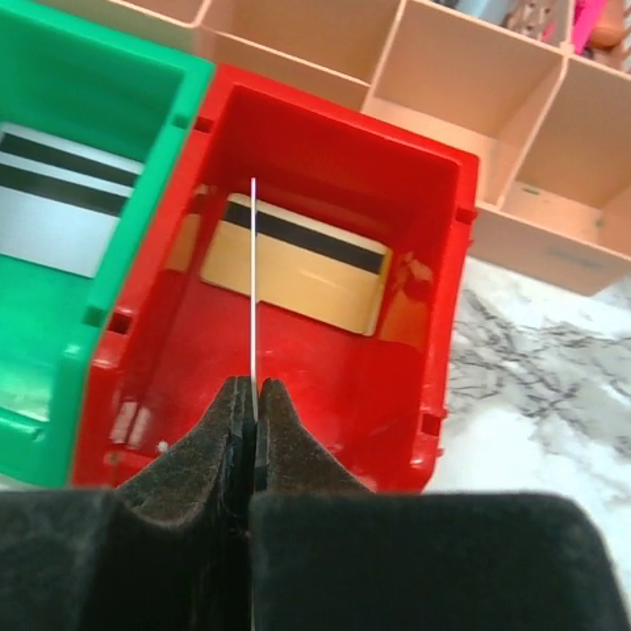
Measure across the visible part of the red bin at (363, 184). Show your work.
Real size ≈ 11.8 cm
Opposite edges: (131, 271), (450, 328)
Size in pixels = √((450 − 131)² + (328 − 271)²) = 324 px
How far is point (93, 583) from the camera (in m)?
0.03
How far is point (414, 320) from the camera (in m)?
0.23
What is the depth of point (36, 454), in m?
0.21
